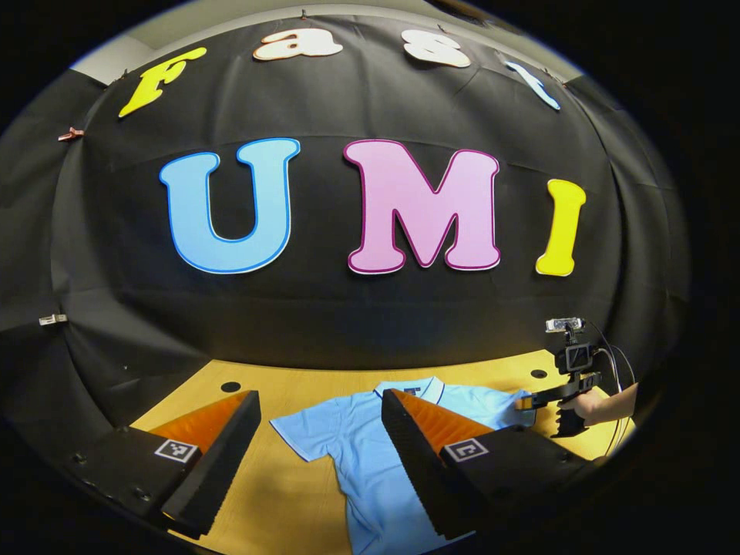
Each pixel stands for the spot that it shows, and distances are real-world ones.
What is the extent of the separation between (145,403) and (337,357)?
630 mm

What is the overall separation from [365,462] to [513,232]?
619 mm

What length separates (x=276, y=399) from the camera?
1.549 ft

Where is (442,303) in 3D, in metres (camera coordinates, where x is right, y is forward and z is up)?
(0.172, 0.558, -0.067)

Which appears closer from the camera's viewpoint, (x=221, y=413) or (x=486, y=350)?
(x=221, y=413)

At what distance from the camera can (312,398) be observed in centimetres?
49.5

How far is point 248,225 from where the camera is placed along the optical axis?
0.453 metres

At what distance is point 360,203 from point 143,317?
0.686 meters

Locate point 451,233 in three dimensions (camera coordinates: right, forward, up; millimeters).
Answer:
(176, 500, 104)

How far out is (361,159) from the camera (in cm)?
44.2

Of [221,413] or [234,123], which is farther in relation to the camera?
[234,123]

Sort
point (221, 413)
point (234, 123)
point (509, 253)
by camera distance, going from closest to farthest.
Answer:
point (221, 413) < point (234, 123) < point (509, 253)

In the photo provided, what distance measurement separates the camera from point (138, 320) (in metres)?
0.463

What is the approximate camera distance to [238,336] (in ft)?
1.812

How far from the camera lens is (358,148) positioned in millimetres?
435

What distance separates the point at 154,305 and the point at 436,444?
0.723m

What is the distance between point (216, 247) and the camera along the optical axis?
0.451 metres

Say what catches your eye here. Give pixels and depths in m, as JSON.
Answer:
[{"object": "shirt", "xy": [361, 462], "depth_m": 0.298}]
